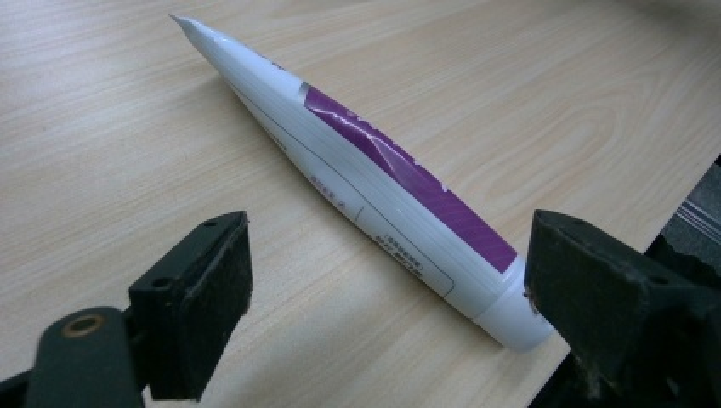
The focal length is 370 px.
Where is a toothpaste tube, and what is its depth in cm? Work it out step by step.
Location: (380, 187)
Endpoints: (335, 206), (391, 141)
Apparent span = sqrt((391 - 335)^2 + (206 - 141)^2) = 86 px
Physical span ≈ 3.4 cm
Distance = focal length * physical span / apparent span = 370 * 3.4 / 86 = 14.6 cm
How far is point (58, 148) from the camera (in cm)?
15.6
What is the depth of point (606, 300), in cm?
6.9
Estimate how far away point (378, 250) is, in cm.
15.4
